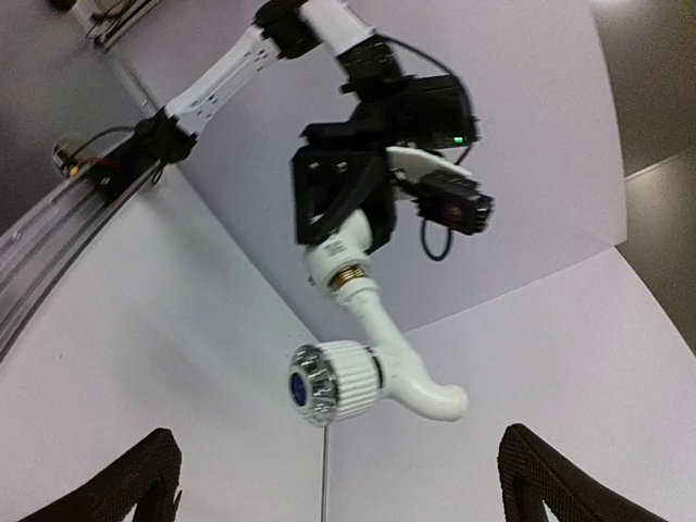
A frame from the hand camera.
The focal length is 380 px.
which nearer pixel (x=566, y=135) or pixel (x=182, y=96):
pixel (x=182, y=96)
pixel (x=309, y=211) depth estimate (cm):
23.8
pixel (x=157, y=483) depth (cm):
8.0
